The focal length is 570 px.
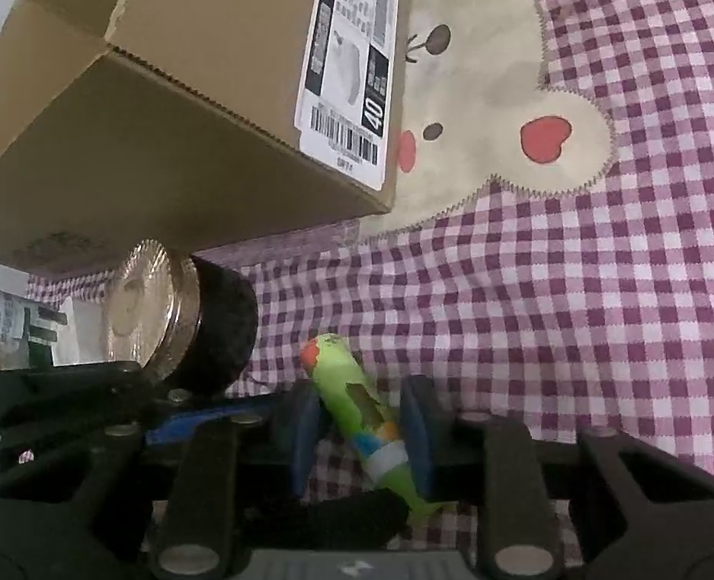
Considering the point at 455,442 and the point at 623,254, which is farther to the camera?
the point at 623,254

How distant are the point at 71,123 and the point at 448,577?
17.3cm

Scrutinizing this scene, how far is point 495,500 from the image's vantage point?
0.072m

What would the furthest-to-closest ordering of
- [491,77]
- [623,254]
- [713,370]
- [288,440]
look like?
[491,77] → [623,254] → [713,370] → [288,440]

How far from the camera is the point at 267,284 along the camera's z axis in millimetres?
252

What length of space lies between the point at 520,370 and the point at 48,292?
1.334 ft

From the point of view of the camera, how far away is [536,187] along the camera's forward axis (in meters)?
0.182

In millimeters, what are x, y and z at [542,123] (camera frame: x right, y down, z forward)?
(65, -58, 186)

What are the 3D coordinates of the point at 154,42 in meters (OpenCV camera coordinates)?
(-0.053, -0.065, 0.133)

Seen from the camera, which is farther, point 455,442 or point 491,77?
point 491,77

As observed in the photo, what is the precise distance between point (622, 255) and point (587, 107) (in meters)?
0.055

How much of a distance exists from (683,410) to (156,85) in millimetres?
169

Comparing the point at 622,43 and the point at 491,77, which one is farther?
the point at 491,77

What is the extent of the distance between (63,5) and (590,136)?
0.413m

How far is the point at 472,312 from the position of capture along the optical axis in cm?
18.7

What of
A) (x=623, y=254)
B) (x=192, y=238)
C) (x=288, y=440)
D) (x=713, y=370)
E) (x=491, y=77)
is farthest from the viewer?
(x=192, y=238)

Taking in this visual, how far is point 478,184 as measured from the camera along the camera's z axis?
0.648ft

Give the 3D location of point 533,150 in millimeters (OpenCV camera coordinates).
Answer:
(61, -48, 186)

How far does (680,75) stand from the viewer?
0.156m

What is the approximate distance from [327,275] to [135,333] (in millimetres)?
85

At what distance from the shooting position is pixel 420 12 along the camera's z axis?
0.766ft

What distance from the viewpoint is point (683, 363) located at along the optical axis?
5.49 inches

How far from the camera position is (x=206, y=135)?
17.0cm
